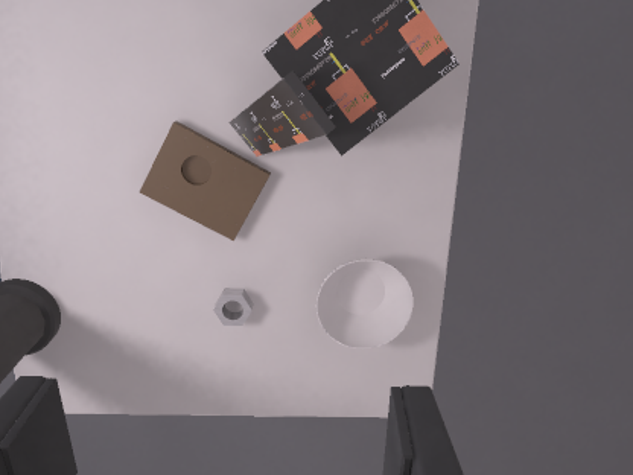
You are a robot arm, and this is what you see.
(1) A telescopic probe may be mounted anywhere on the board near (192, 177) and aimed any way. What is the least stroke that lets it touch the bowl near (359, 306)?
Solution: about 109 mm
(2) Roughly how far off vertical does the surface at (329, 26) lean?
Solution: about 90 degrees
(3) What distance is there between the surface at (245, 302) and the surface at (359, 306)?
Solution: about 135 mm
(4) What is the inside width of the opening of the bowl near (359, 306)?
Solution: about 106 mm
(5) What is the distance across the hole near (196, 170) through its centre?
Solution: about 32 mm
